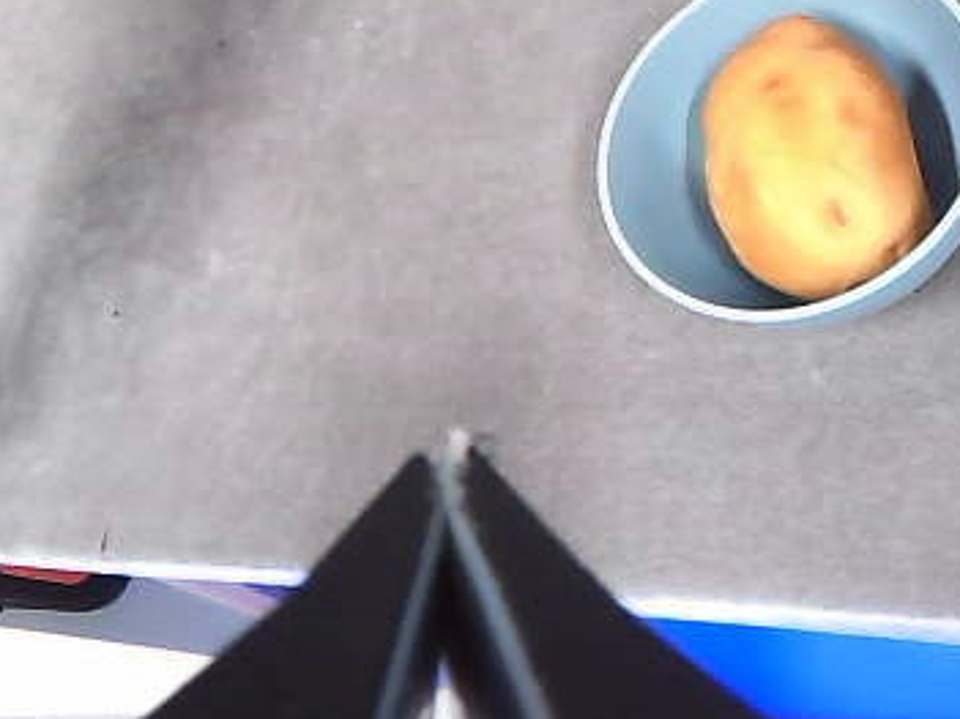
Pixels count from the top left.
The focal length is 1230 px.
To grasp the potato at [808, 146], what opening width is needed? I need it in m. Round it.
0.06 metres
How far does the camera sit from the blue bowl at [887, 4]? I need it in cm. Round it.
38 centimetres
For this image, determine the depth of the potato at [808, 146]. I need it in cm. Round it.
36 centimetres
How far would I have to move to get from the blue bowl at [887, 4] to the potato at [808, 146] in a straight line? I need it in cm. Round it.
6 centimetres
